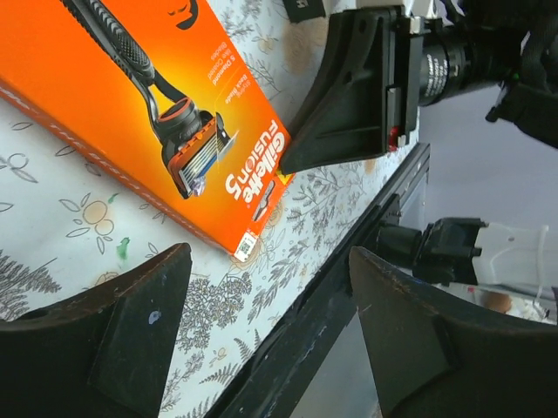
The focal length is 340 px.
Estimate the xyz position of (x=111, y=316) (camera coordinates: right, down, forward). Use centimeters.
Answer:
(-3.7, 2.4, 7.9)

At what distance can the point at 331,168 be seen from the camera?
1.240 ft

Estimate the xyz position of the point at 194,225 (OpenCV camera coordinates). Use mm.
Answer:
(-45, 8, 201)

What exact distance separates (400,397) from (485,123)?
2.183 ft

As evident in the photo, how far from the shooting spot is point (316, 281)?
39.9 centimetres

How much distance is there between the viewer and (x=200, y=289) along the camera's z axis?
0.808ft

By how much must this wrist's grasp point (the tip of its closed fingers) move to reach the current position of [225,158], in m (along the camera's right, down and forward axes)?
(-0.027, -0.051, 0.060)

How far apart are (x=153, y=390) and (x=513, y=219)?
787 millimetres

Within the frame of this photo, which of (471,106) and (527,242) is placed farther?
(471,106)

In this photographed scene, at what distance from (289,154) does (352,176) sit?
0.195 meters

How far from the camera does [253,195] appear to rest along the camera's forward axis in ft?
0.780

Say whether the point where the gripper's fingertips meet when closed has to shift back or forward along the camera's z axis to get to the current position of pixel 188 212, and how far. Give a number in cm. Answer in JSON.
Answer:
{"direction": "forward", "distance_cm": 4.3}

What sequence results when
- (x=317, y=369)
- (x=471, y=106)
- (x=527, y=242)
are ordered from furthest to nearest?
(x=471, y=106)
(x=317, y=369)
(x=527, y=242)

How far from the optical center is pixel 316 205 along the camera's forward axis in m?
0.364

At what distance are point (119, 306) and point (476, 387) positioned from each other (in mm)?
78

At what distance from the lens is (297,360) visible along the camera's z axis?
39.4cm

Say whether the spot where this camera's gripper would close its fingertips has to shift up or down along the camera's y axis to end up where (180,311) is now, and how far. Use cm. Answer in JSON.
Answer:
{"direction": "down", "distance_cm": 2.2}

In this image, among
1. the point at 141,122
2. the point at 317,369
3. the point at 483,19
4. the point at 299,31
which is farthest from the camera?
the point at 317,369

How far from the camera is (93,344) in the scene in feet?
0.234

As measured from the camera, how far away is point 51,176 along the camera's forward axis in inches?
6.12

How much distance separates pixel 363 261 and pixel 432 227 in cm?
40.0

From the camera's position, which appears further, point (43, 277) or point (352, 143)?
point (352, 143)

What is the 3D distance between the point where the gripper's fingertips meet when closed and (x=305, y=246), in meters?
0.216

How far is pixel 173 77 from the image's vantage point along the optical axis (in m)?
0.169

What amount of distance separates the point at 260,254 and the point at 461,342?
24.0cm

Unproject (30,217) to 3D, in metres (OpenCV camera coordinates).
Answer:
(-0.108, 0.002, 0.151)

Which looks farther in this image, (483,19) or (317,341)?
(317,341)
